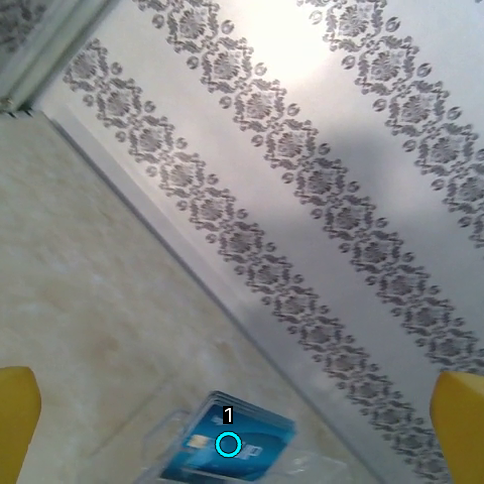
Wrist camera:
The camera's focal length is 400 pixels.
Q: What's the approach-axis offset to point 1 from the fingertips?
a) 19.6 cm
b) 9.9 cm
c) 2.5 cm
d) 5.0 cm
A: b)
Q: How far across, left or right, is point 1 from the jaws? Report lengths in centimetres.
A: 0.3 cm to the left
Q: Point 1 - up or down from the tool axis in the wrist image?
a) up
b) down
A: b)
